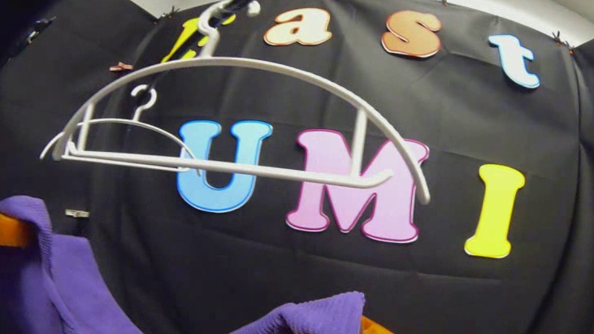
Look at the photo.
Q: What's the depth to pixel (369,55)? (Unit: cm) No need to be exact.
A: Around 70 cm
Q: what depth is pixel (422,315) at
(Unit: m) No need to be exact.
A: Around 0.55 m
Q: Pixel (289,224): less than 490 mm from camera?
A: Nope
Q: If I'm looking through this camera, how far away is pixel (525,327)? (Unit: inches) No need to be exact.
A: Around 18 in
